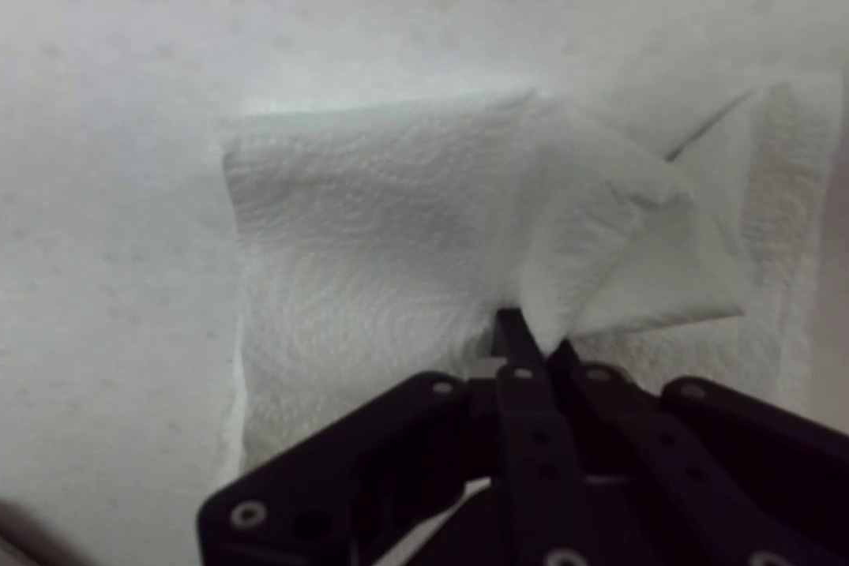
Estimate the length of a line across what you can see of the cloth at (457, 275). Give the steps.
Real span: about 14.4 cm
Edge pixels: (243, 295), (745, 250)
Span in pixels = sqrt((745 - 243)^2 + (295 - 250)^2) = 504 px
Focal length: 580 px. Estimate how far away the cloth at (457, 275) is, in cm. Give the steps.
Distance = focal length * real span / span in pixels = 580 * 14.4 / 504 = 16.6 cm
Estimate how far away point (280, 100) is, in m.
0.142
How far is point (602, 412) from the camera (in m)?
0.112
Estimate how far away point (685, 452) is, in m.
0.095
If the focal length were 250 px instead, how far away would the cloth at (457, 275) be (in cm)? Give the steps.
Distance = focal length * real span / span in pixels = 250 * 14.4 / 504 = 7.1 cm
